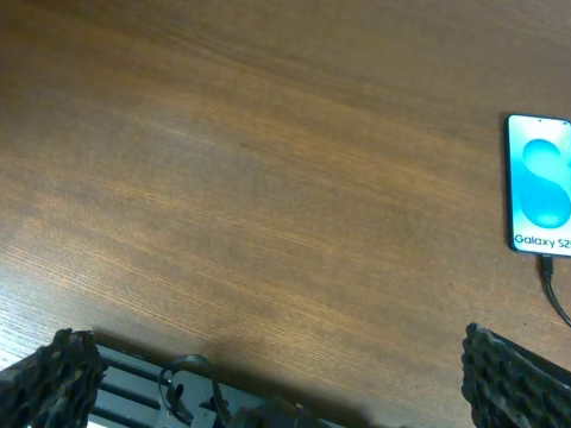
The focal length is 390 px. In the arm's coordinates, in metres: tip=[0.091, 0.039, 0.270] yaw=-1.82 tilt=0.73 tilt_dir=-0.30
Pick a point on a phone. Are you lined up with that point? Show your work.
Phone: at (544, 215)
Going straight down, the gripper lands at: (268, 328)
Gap right in the picture ≈ 0.288 m
Gap up in the picture ≈ 0.116 m
Picture right, in the arm's axes = (cos(yaw), sin(yaw)) = (cos(-1.82), sin(-1.82)) = (-0.247, -0.969)
Picture up, in the arm's axes = (-sin(yaw), cos(yaw)) = (0.969, -0.247)
Move = gap right × picture right + gap up × picture up = 0.288 × (-0.247, -0.969) + 0.116 × (0.969, -0.247) = (0.041, -0.308) m
Target = tip + move = (0.091, 0.039) + (0.041, -0.308) = (0.132, -0.269) m
Length of the move = √(0.041² + (-0.308)²) = 0.311 m
Lined up (within 0.02 m)? 0.311 ≥ 0.02, so no
